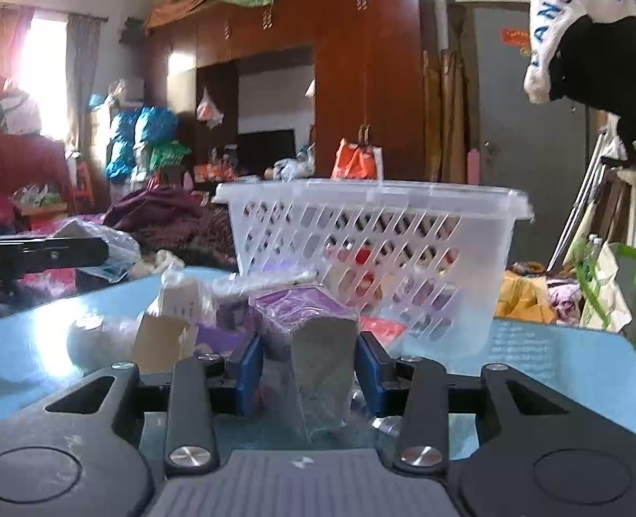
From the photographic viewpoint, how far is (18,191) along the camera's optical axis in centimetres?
232.6

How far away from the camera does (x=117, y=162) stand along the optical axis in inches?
120.63

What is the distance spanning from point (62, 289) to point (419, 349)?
1.167 m

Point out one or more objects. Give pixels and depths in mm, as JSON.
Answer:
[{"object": "table", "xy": [551, 359], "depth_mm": 277}, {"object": "purple wrapped block", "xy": [313, 332], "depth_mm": 126}]

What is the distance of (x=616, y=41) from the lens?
0.835 meters

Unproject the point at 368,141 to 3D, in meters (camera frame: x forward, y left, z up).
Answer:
(2.461, -0.326, 0.756)

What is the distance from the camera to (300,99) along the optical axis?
3094 mm

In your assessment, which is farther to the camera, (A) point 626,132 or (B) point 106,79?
(B) point 106,79

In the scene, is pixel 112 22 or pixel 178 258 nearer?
pixel 178 258

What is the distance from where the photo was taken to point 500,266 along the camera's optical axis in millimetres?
281

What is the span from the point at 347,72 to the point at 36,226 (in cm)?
246.5

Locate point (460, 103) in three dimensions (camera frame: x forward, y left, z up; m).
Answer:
(2.466, -0.997, 1.072)

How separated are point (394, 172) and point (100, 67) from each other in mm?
3064

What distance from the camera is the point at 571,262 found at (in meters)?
1.506

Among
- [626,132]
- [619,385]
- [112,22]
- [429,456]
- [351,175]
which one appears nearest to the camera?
[429,456]

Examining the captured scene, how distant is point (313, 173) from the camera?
2719mm

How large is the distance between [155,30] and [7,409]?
13.184 feet

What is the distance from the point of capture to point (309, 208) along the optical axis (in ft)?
1.059
